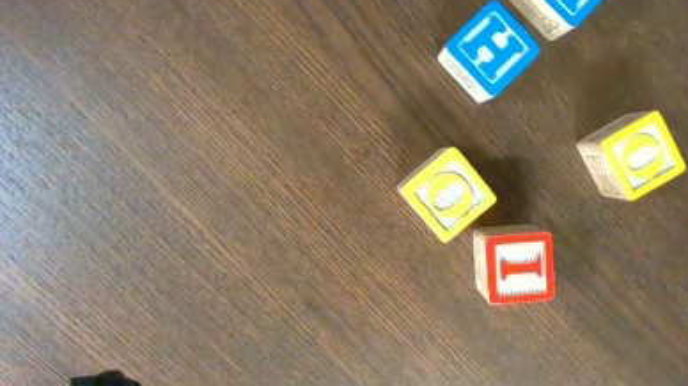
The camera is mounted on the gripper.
Query: Give me the range from the camera to the surface at column 414, row 284. [cm] Just the number.
Result: 27.5
Query: What is the distance between the camera and the surface at column 215, row 383? [cm] Just the number.
Result: 28.2
Query: At what distance from the camera does the surface at column 527, row 222 appear? [cm] Just the number.
Result: 27.0
Query: How far is the surface at column 70, row 353 from where the picture was taken? [cm] Just the number.
Result: 28.5
Query: The surface at column 527, row 222 and the surface at column 639, row 73: distance? [cm] Just the number.
Result: 9.1
Query: Depth reading at the surface at column 0, row 289? [cm] Just the number.
Result: 28.4
Query: What's the depth to the surface at column 658, row 25? [cm] Just the number.
Result: 26.1
Query: Would you say the surface at column 639, row 73 sits under 12 centimeters away from the camera? True or false?
Result: False.
